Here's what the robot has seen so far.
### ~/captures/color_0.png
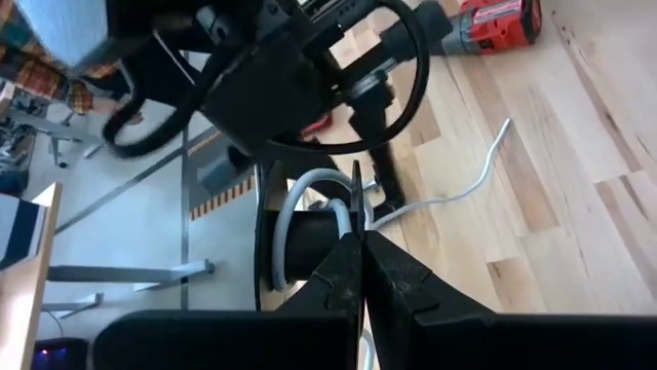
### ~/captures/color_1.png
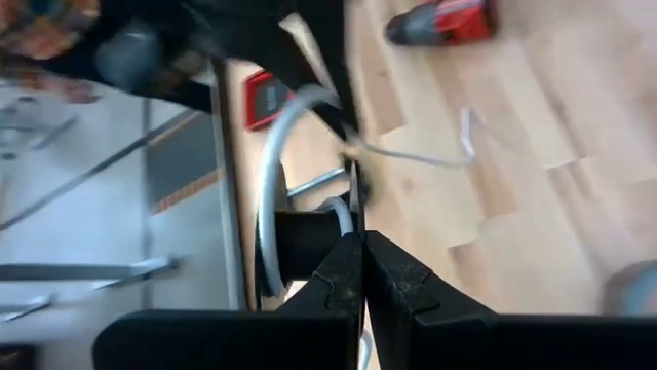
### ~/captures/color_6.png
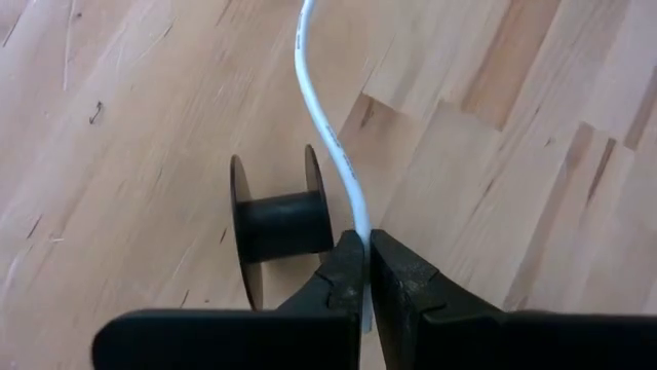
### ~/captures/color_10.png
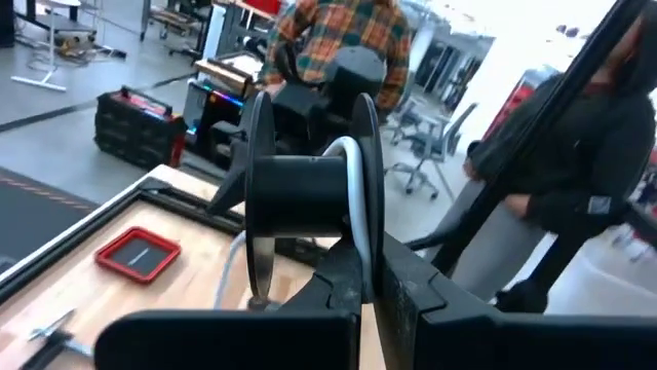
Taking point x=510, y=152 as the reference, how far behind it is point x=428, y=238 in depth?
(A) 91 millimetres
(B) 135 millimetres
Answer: (B) 135 millimetres
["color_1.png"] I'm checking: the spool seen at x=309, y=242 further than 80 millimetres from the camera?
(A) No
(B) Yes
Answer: (B) Yes
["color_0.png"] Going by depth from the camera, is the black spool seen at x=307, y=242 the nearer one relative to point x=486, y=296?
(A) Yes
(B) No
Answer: (A) Yes
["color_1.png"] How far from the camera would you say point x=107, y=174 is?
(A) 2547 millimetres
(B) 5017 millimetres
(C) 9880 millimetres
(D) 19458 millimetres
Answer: (A) 2547 millimetres
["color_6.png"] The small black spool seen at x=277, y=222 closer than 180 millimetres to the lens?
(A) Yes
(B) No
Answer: (A) Yes
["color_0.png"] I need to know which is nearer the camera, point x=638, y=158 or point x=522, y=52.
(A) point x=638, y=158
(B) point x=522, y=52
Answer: (A) point x=638, y=158
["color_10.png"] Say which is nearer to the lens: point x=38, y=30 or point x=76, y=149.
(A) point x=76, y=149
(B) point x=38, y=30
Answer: (A) point x=76, y=149
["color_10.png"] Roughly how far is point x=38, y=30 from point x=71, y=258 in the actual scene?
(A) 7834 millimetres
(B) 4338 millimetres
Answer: (B) 4338 millimetres
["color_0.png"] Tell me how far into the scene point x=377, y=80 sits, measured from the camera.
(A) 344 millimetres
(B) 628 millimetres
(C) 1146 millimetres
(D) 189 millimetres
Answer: (D) 189 millimetres
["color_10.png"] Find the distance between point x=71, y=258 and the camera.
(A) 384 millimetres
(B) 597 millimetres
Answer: (B) 597 millimetres
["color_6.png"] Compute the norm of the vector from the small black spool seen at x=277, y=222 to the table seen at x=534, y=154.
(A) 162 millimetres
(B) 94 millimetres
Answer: (A) 162 millimetres
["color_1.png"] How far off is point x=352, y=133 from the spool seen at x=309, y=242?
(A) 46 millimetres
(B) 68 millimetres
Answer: (B) 68 millimetres
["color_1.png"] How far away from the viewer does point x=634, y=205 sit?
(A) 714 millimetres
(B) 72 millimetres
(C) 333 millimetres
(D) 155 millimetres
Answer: (C) 333 millimetres
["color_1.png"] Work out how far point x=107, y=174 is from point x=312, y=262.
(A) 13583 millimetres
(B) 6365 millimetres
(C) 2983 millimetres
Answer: (C) 2983 millimetres
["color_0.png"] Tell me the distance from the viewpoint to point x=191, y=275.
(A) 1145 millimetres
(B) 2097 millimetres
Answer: (B) 2097 millimetres
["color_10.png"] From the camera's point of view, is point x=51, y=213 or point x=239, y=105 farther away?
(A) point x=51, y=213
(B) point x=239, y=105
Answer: (B) point x=239, y=105
